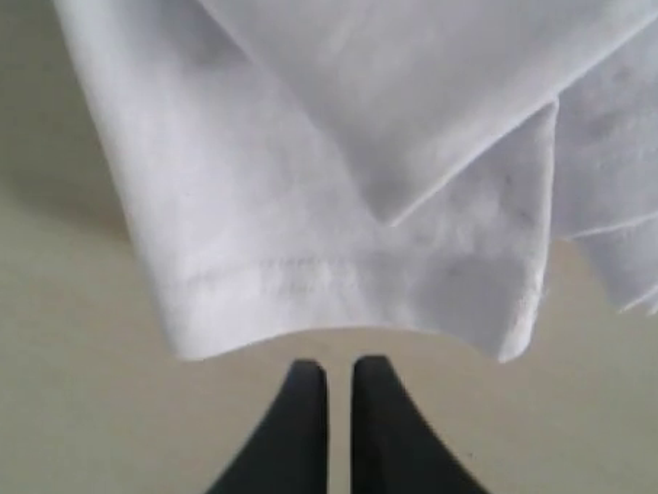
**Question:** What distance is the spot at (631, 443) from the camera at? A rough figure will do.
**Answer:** Looks like 8in.

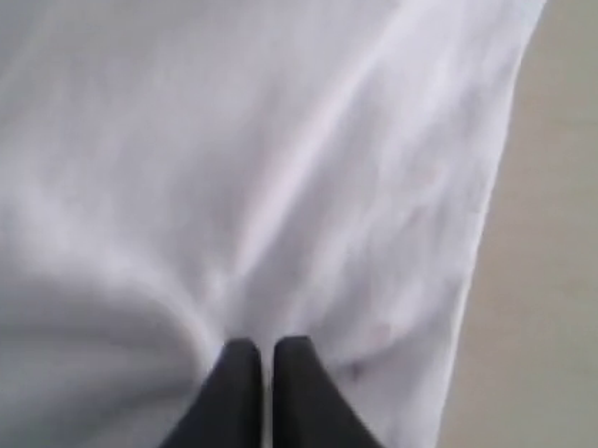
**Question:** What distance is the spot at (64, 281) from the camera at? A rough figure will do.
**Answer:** Looks like 5in.

